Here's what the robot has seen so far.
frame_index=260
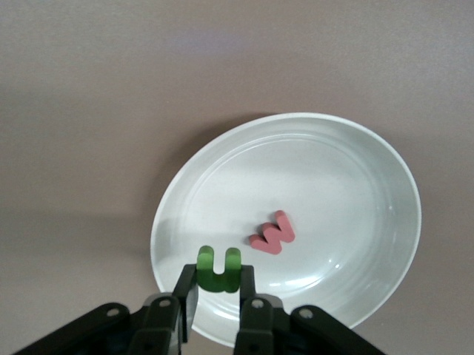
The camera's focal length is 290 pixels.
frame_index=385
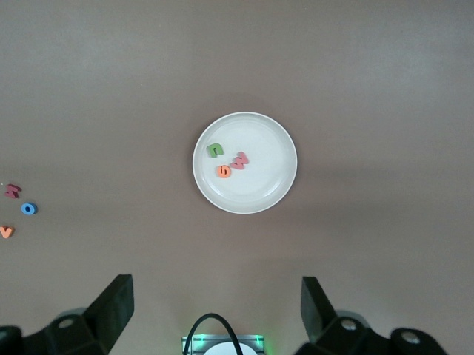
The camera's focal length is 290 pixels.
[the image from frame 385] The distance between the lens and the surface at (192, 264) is 62 cm.
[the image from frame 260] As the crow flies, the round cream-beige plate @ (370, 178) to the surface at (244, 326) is 15 cm.
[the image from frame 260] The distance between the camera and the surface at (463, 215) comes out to 24 cm.
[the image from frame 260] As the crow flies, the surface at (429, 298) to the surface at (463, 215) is 9 cm.
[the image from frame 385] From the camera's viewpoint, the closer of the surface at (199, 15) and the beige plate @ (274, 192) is the surface at (199, 15).
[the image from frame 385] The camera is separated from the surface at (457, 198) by 60 cm.
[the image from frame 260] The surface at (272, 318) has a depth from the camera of 11 cm.
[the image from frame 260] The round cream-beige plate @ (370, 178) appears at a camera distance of 21 cm.
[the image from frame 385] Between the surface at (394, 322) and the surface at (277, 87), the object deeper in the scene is the surface at (394, 322).
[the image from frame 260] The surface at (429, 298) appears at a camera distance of 27 cm.
